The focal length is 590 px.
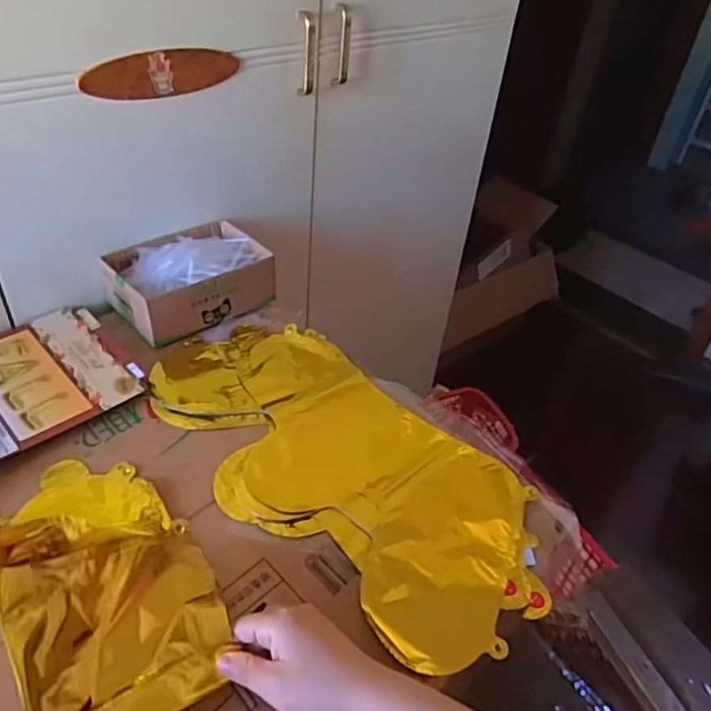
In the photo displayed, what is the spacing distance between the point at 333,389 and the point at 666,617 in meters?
0.54

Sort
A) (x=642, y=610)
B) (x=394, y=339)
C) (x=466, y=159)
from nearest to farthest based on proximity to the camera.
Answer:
1. (x=642, y=610)
2. (x=466, y=159)
3. (x=394, y=339)

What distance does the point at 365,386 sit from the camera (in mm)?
672

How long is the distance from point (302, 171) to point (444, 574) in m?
0.64

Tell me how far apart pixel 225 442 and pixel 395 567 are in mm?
211

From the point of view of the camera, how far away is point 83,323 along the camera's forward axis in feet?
2.37

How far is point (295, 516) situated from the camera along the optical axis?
54.8 centimetres

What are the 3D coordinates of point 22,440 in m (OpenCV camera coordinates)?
(-0.326, 0.083, 0.577)

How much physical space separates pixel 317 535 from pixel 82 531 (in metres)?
0.21

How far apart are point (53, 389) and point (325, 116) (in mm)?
1073

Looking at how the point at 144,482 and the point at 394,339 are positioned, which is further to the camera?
the point at 394,339

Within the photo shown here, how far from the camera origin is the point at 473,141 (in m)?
1.28

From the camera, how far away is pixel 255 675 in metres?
0.40

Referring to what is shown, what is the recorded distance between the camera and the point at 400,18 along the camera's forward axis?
1.26 metres

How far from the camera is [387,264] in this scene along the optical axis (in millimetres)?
1575

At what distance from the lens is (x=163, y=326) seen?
69.8cm

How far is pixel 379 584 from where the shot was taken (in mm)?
507

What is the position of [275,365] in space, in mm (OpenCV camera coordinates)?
(-95, 12, 700)

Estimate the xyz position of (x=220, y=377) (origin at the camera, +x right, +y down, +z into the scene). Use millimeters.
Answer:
(-158, 26, 685)

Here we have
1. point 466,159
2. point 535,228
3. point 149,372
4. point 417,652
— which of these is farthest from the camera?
point 535,228

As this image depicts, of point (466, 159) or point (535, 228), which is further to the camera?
point (535, 228)

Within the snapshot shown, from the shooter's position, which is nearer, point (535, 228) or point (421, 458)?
point (421, 458)

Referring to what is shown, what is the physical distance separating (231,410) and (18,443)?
0.674 ft
